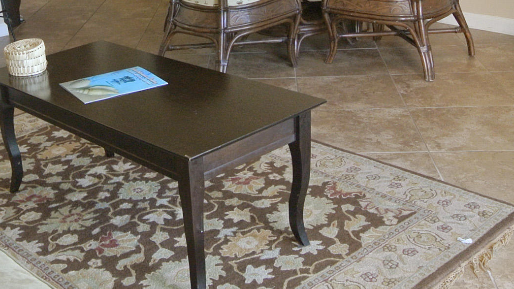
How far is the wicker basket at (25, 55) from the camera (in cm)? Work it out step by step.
Edges: (4, 56), (45, 56)
Real size ≈ 13.9 cm
Apparent size = 45 − 4 = 41 px
Focal length ≈ 710 px
Depth = focal length × real size ÷ apparent size = 710 × 13.9 ÷ 41 = 240.7 cm
